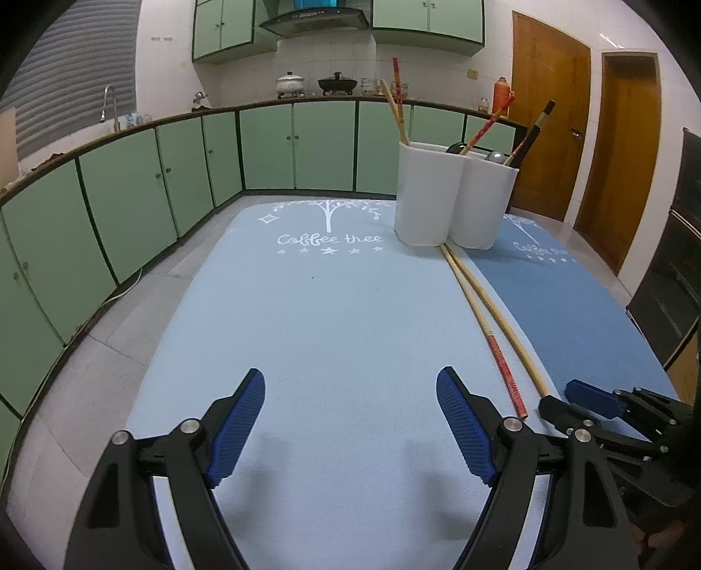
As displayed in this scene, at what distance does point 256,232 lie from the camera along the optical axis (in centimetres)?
34.7

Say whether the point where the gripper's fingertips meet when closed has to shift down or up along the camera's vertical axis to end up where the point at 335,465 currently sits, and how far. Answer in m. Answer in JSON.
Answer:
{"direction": "down", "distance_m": 0.061}

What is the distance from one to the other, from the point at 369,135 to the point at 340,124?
0.710 feet

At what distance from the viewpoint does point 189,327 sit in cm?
21.0

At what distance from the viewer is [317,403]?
0.17m

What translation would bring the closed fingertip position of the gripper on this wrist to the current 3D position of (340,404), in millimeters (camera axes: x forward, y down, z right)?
(34, 34, -7)

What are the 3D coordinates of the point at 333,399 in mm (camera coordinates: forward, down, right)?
(168, 66, -11)

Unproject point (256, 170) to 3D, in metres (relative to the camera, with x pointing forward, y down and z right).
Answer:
(1.902, -1.028, -0.761)

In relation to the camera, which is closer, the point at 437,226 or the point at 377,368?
the point at 377,368

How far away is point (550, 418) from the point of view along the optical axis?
5.38 inches

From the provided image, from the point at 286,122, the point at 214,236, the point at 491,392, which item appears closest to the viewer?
the point at 491,392

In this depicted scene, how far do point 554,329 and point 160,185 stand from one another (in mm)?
1647

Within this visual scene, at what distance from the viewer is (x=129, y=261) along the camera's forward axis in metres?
1.02

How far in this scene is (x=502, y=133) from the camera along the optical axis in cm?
136.6

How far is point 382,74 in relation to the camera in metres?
1.66

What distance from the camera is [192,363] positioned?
181 mm

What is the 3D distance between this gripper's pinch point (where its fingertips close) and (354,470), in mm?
63

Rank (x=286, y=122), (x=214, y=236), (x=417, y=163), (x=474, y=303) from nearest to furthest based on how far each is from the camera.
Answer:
1. (x=474, y=303)
2. (x=417, y=163)
3. (x=214, y=236)
4. (x=286, y=122)

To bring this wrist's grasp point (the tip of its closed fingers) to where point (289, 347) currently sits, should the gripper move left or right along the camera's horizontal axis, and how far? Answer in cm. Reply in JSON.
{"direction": "left", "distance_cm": 4.7}

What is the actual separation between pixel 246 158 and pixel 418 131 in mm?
1329

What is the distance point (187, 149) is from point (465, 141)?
1.80 meters

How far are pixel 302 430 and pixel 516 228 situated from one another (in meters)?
0.47

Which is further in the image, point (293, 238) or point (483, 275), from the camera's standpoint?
point (293, 238)

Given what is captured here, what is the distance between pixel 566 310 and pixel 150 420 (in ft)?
1.37

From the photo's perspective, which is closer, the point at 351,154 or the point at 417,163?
the point at 417,163

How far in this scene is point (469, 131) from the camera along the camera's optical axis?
1.43 m

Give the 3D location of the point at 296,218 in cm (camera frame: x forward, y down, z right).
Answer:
(37.7, -11.7, -8.0)
